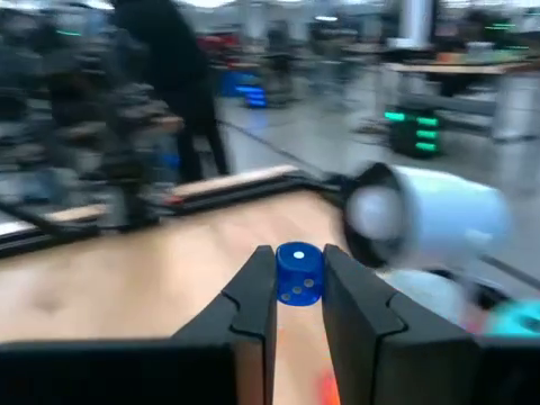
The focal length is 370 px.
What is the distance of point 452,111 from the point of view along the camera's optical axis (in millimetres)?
3272

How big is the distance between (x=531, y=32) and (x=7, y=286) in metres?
4.02

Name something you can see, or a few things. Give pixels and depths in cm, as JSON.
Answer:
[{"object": "small blue die", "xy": [297, 273], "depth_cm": 10.1}]

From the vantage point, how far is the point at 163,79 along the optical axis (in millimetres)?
1899

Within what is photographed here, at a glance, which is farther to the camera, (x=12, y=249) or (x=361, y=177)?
(x=12, y=249)

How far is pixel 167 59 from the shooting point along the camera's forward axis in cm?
186.5

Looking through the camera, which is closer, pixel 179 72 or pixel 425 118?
pixel 179 72

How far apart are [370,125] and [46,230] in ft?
13.89

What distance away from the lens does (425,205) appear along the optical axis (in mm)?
327

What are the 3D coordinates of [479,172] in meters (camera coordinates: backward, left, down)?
(-2.970, -1.702, -0.242)

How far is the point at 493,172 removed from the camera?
2.94m

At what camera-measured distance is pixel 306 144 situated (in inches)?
160.42

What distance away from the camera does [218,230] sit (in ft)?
2.19

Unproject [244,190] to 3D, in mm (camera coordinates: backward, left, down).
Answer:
(-801, 56, -26)

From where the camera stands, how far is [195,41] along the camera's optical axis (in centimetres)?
199.4

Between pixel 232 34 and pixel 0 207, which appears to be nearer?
pixel 0 207

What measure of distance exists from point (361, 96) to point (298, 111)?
36.89 inches

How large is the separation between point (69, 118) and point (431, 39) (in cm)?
414.5
